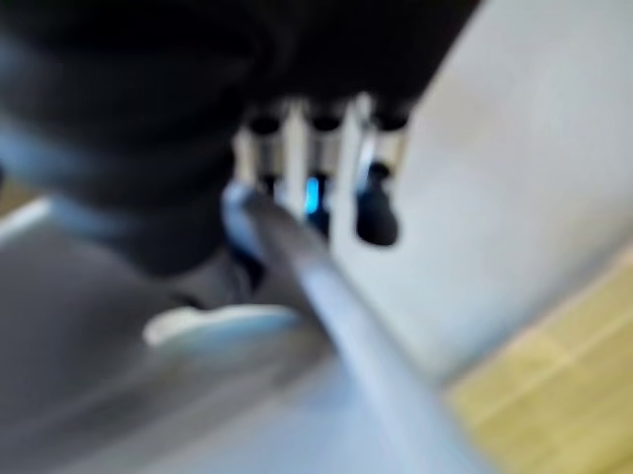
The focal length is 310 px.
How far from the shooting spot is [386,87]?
7.6 centimetres

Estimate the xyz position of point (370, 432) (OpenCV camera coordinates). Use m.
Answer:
(0.023, 0.060, 0.105)

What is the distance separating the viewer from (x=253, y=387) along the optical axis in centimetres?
11.6

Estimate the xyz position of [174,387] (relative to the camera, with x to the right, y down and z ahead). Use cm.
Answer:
(-4.8, 5.1, 11.9)

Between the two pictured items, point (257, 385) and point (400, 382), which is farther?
point (257, 385)

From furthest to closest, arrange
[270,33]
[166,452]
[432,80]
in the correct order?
[166,452] > [432,80] > [270,33]

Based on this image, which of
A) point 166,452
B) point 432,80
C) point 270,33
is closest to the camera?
point 270,33

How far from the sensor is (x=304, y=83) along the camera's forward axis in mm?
70

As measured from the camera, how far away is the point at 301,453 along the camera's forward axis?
110 millimetres

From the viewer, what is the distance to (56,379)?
0.356ft

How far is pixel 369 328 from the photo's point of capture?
7.0cm

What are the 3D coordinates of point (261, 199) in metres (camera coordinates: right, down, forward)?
(-0.012, -0.015, 0.092)

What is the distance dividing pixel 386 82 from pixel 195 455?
5.18 inches

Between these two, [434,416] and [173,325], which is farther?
[173,325]

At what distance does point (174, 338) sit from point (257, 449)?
2.02 inches

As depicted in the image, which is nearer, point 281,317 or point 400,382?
point 400,382

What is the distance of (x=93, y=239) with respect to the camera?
0.214ft

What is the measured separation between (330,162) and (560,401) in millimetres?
245

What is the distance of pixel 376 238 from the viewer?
0.106 meters

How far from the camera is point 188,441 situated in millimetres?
111

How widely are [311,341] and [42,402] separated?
9.6 centimetres

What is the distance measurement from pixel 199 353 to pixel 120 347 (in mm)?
28
